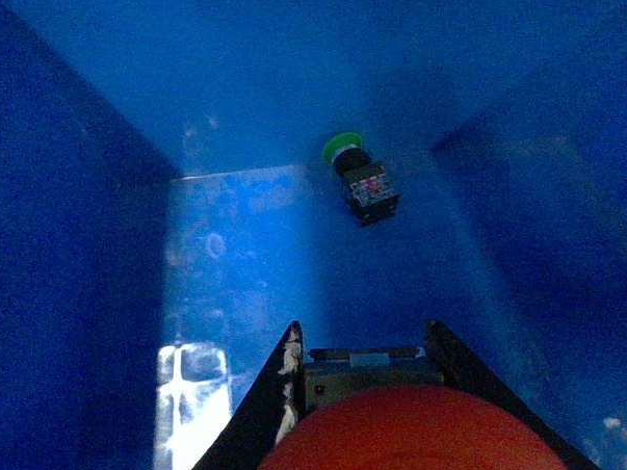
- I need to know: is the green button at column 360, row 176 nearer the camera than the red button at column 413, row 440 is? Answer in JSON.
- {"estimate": false}
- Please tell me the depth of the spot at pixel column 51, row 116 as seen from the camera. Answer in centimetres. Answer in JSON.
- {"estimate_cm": 27.7}
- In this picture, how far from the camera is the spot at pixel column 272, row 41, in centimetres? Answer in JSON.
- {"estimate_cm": 28.9}
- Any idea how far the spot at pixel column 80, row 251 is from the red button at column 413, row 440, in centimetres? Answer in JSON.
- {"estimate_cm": 29.2}
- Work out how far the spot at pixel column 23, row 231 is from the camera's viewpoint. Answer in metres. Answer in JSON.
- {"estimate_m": 0.235}
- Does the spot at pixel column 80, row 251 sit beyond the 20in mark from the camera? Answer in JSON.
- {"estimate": false}
